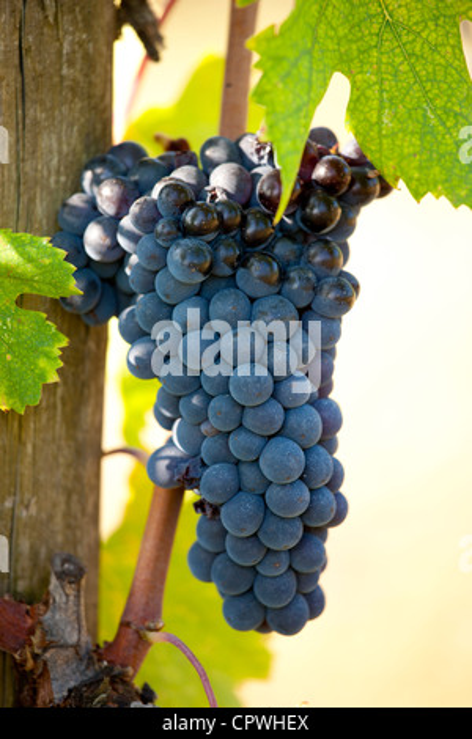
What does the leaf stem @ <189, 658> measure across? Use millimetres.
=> 3 millimeters
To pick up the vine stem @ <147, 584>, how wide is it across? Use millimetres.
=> 12 millimeters
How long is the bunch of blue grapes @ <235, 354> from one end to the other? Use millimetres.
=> 158 millimeters
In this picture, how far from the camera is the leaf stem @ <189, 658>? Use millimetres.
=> 414 millimeters
